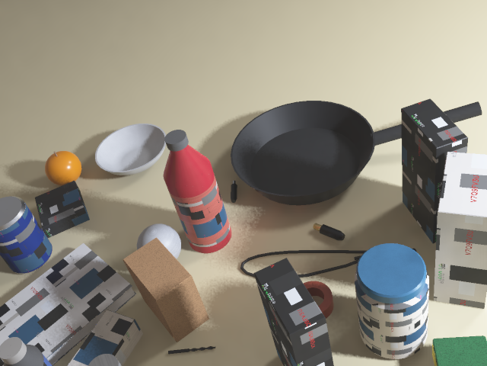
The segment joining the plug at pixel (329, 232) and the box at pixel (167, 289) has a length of 26.6 cm.
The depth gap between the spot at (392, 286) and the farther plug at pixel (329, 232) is 22.7 cm.
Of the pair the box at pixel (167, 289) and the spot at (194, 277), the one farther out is the spot at (194, 277).
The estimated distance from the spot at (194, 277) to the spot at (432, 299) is 33.8 cm.
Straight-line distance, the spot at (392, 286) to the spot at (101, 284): 44.1 cm.
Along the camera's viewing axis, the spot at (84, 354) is 77.4 cm out.
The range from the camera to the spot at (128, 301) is 87.2 cm.
